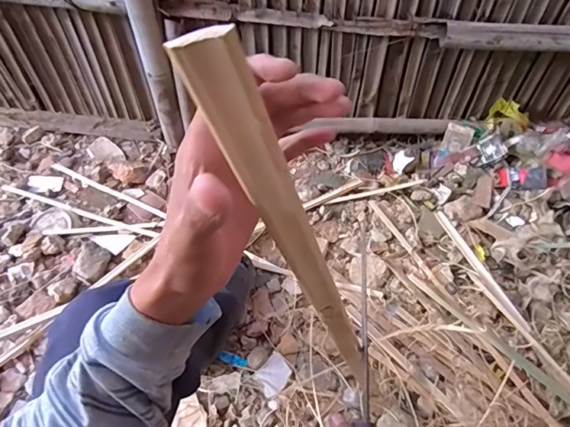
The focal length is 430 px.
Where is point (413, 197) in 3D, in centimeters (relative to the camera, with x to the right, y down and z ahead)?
(36.5, -4.4, 122.6)

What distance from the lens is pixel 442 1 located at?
3.477 ft

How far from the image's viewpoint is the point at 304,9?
1063 millimetres

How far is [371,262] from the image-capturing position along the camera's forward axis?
3.572 feet

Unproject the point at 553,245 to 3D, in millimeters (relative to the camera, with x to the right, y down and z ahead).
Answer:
(657, 79, 1063)

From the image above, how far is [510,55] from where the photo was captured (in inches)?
46.54

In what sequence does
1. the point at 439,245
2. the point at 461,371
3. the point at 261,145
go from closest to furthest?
the point at 261,145, the point at 461,371, the point at 439,245

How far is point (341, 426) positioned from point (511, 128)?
1.122 metres

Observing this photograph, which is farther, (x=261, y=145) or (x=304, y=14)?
(x=304, y=14)

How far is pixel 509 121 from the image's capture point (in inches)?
50.99

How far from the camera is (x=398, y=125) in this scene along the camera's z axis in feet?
4.365

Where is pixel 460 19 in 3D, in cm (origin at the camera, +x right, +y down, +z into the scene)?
(44.1, -48.8, 109.2)

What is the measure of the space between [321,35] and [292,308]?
0.695 meters

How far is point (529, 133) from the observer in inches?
50.52

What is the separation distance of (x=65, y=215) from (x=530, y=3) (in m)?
1.326

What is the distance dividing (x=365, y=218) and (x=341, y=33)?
1.597 ft

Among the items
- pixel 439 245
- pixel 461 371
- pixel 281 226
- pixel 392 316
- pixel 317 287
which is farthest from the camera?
pixel 439 245

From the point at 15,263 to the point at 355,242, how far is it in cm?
88.8

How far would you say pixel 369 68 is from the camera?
1.188 meters

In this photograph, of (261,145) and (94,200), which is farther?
(94,200)

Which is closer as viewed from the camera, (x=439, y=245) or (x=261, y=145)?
(x=261, y=145)

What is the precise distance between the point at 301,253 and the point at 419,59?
40.70 inches

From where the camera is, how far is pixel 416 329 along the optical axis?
971mm
